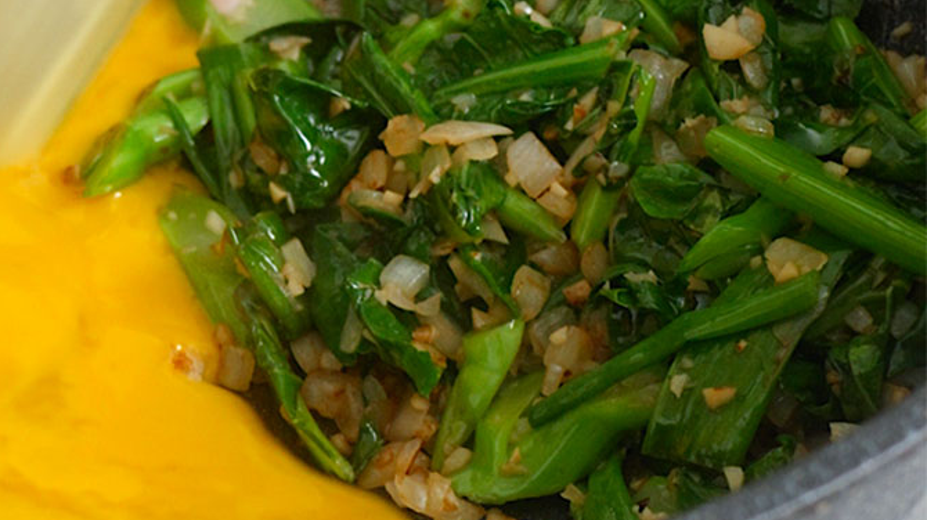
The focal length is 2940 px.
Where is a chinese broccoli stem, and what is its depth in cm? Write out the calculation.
Pixel: (688, 328)
Edges: (529, 415), (814, 275)
Apparent size = sqrt((814 - 529)**2 + (415 - 275)**2) = 318 px
True size ~ 5.1 cm
Distance from the camera = focal length * true size / apparent size = 2940 * 5.1 / 318 = 47.2 cm
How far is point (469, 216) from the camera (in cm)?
49.6
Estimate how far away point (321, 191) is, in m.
0.520
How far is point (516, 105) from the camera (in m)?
0.515
